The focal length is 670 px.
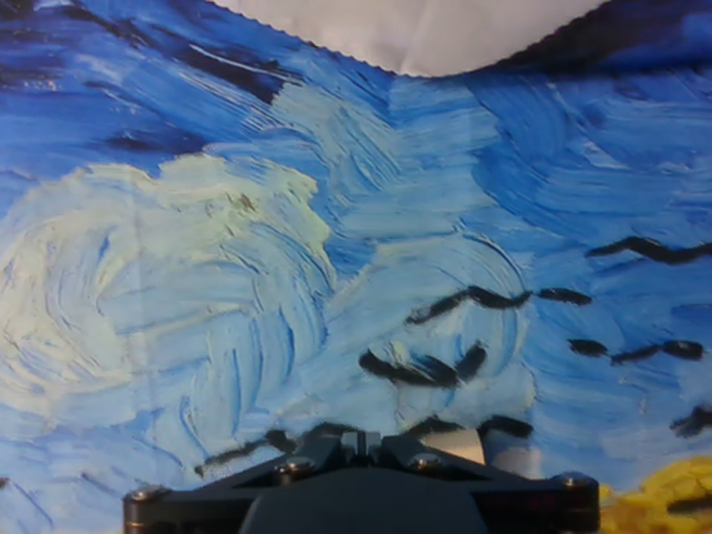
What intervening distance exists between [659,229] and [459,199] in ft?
0.36

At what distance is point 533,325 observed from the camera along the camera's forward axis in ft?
1.21

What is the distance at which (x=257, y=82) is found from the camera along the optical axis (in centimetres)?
37.0

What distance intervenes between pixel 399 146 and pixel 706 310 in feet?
0.62

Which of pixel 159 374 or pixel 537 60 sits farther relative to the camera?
pixel 159 374

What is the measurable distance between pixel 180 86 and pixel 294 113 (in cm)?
6.5

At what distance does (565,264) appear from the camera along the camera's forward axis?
1.196ft

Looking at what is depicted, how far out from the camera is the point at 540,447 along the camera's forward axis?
0.37 metres

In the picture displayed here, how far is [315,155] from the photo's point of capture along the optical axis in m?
0.37

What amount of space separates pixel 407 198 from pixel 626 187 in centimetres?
11.9

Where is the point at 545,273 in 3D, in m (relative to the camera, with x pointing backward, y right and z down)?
(-0.366, 0.104, 0.004)

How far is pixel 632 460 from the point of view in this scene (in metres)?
0.37

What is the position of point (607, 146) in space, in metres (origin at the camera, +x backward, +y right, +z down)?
(-0.359, 0.136, -0.065)

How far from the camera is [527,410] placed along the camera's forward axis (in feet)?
1.22

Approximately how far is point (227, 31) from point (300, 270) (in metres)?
0.14

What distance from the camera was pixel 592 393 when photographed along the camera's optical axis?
368mm

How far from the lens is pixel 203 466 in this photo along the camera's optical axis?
0.39 metres

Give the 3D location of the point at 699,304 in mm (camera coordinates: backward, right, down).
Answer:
(-361, 187, 21)

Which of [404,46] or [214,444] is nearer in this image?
[404,46]

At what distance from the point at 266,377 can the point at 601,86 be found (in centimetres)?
24.3
